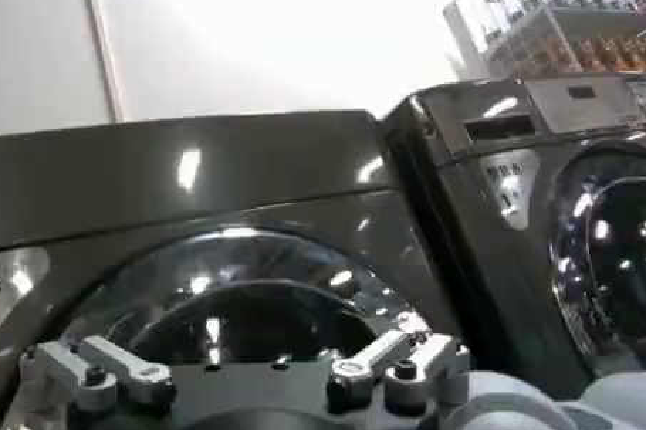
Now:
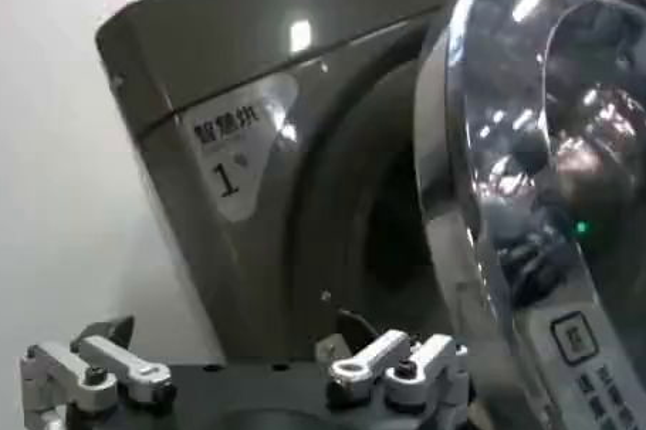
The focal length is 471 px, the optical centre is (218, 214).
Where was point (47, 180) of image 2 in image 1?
out of view
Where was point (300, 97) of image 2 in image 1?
[48, 275]
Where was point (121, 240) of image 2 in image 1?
out of view
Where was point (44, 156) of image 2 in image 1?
out of view
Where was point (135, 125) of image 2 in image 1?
out of view
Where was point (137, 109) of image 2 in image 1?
out of view
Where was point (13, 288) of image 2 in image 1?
out of view
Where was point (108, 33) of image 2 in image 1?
out of view
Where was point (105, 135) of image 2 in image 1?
out of view
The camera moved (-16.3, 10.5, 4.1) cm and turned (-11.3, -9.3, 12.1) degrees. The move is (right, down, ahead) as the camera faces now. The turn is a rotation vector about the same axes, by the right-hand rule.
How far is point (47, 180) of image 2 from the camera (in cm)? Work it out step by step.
Same point in image 1: out of view, so can't triangulate
Estimated depth ≈ 112.8 cm
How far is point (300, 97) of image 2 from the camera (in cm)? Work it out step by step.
Same point in image 1: (48, 275)
Lens distortion: small
Without the rotation = (48, 275) rotated by (11.3, 9.3, -12.1) degrees = (137, 206)
Shift in x = 137 − 300 = -163 px
Pixels from centre = 137 − 218 = -81 px
Depth = (focal length × move right − pixels from centre × move ahead) ÷ shift = (471 × (-16.3) − (-81) × 4.1) ÷ (-163) = (-7677.3 − (-332.1)) ÷ (-163) = -7345.2 ÷ (-163) = 45.1 cm
